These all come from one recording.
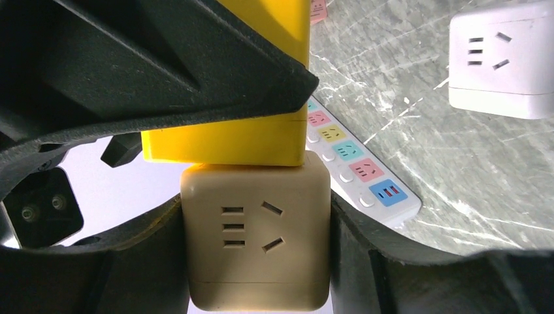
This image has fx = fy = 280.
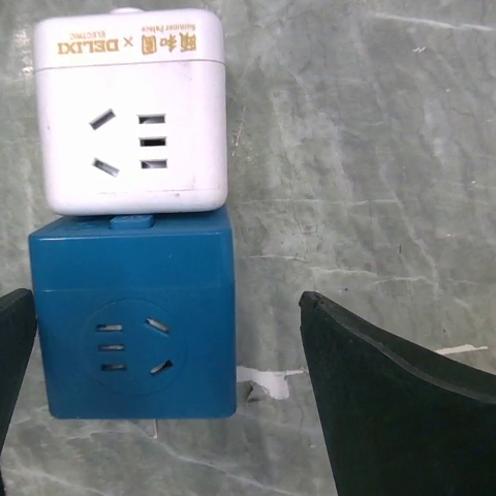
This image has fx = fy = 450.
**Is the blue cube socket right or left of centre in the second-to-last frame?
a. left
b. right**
b. right

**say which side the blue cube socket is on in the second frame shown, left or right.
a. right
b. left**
b. left

